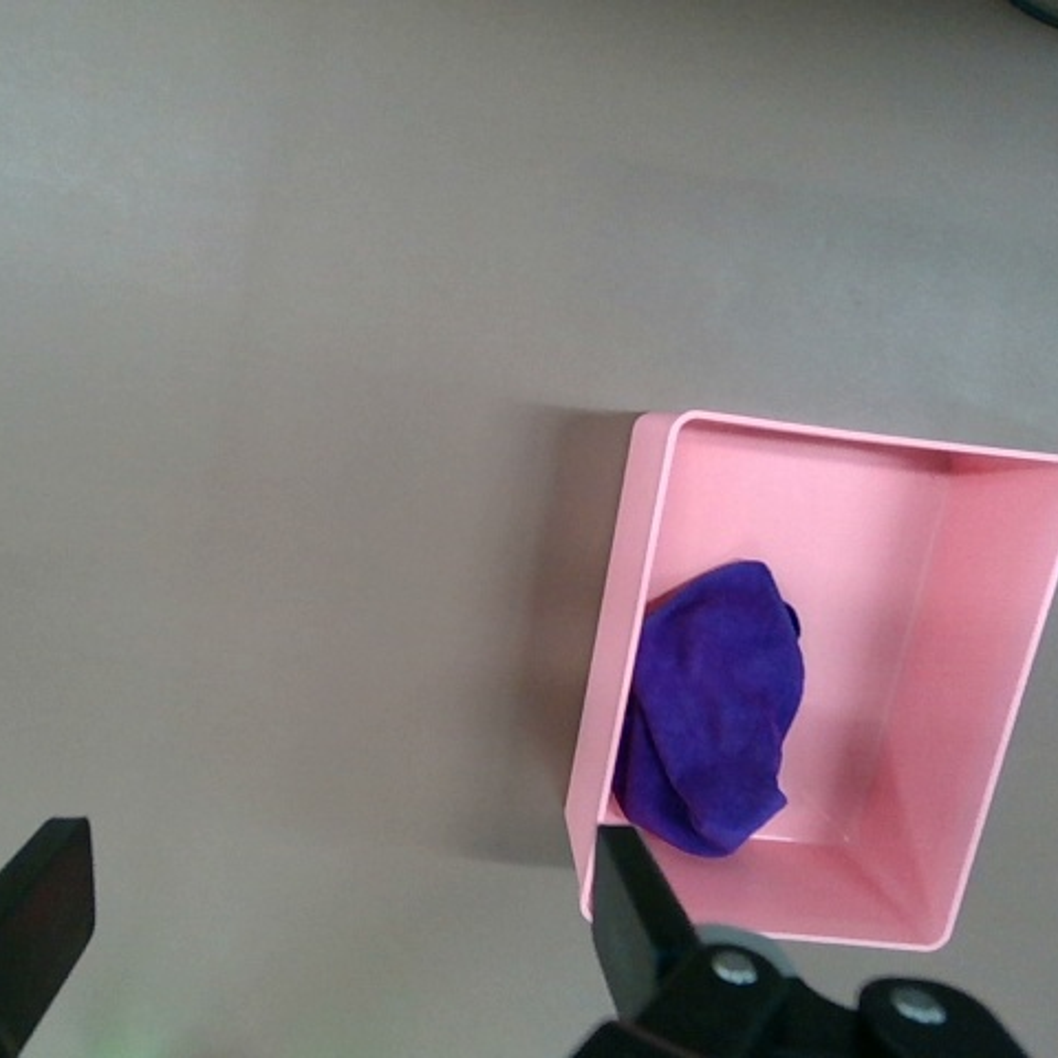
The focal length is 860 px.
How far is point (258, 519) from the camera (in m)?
0.57
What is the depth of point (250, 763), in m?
0.61
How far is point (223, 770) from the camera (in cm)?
60.9
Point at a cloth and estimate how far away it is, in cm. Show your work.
Location: (719, 671)
Opposite edges: (691, 851), (735, 563)
Apparent size = √((735 - 691)² + (851 - 563)²) = 291 px
True size ≈ 20.7 cm
Depth = focal length · true size / apparent size = 860 · 20.7 / 291 = 61.2 cm
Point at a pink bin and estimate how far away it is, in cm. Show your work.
Location: (915, 552)
Opposite edges: (775, 935), (863, 434)
Apparent size = √((863 - 775)² + (935 - 434)²) = 509 px
True size ≈ 33.5 cm
Depth = focal length · true size / apparent size = 860 · 33.5 / 509 = 56.6 cm
